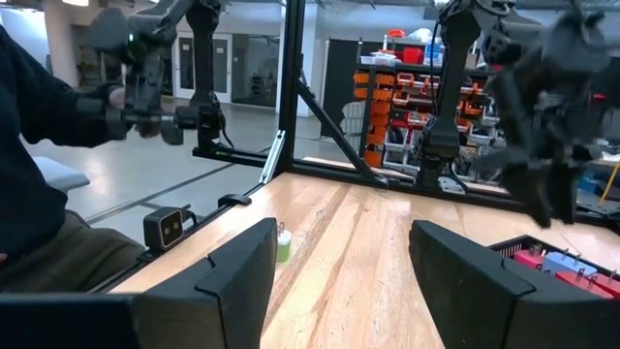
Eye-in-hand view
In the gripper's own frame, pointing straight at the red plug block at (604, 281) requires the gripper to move down.
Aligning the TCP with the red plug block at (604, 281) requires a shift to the right.
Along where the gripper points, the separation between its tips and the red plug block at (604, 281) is 7.4 in.
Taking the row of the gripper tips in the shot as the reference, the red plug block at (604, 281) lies below it.
